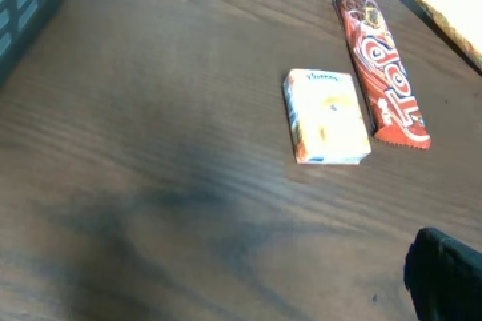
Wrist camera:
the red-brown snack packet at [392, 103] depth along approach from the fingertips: 25 cm.
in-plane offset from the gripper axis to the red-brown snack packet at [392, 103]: Right 16 cm; down 9 cm.
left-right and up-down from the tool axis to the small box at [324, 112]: Right 10 cm; down 8 cm.
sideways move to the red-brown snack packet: Right 16 cm.
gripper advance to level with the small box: 23 cm.
